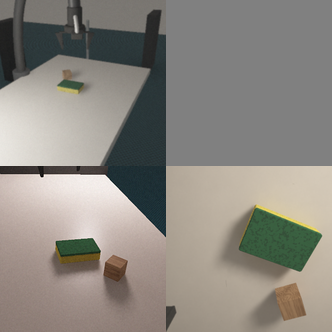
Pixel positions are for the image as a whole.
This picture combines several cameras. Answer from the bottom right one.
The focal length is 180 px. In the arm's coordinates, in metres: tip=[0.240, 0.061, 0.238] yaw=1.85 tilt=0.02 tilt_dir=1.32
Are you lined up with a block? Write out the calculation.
Block: pixel (289, 301)
Going straight down, the gripper lands at: (261, 210)
Error right in the image ≈ 0.046 m
Error up in the image ≈ -0.148 m
Image right, in the arm's axes = (cos(yaw), sin(yaw)) = (cos(1.85), sin(1.85)) = (-0.276, 0.961)
Image up, in the arm's axes = (-sin(yaw), cos(yaw)) = (-0.961, -0.276)
Move = error right × image right + error up × image up = 0.046 × (-0.276, 0.961) + (-0.148) × (-0.961, -0.276) = (0.130, 0.085) m
Goal = tip + move = (0.240, 0.061) + (0.130, 0.085) = (0.370, 0.146) m
Distance to move = √(0.130² + 0.085²) = 0.155 m
Lined up (within 0.02 m)? 0.155 ≥ 0.02, so no
